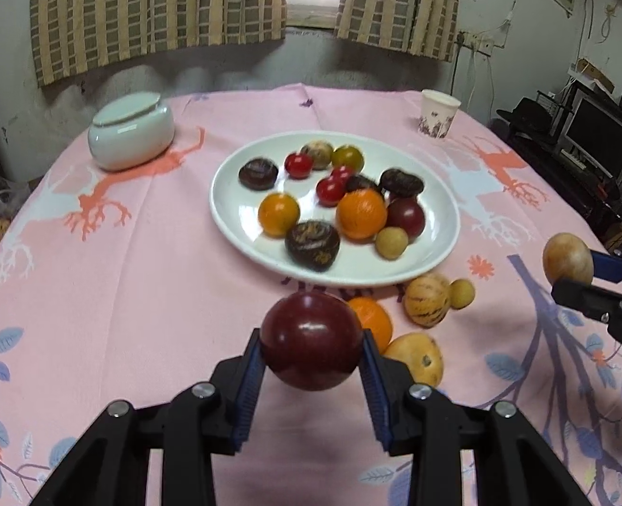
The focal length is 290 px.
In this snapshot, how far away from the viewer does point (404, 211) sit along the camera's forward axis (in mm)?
255

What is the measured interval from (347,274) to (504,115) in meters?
1.373

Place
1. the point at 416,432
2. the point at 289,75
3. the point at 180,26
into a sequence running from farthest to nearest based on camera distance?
the point at 289,75 → the point at 180,26 → the point at 416,432

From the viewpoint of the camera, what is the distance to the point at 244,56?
83.8cm

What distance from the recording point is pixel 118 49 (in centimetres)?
64.1

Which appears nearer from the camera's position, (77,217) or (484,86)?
(77,217)

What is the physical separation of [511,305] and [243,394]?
10.87 inches

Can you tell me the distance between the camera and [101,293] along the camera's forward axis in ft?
0.679

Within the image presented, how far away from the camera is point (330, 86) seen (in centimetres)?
99.6

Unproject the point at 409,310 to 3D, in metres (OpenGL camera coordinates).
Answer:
(0.076, -0.044, -0.214)

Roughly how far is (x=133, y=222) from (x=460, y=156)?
490mm

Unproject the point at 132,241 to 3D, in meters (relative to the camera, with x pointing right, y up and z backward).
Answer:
(-0.177, 0.013, -0.251)

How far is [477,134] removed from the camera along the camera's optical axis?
1.711ft

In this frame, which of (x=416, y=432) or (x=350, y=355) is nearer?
(x=416, y=432)

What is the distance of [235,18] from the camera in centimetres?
66.2

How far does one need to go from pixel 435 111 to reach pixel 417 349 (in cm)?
42.2

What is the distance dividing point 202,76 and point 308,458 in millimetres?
1099

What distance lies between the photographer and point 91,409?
14.2 cm

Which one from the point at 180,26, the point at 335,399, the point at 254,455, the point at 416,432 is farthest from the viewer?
the point at 180,26

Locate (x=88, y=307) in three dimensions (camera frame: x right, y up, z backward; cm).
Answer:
(-19.2, -4.5, -19.6)

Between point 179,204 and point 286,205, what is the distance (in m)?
0.131

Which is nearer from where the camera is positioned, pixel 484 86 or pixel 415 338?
pixel 415 338

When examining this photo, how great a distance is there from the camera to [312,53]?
87.9 centimetres
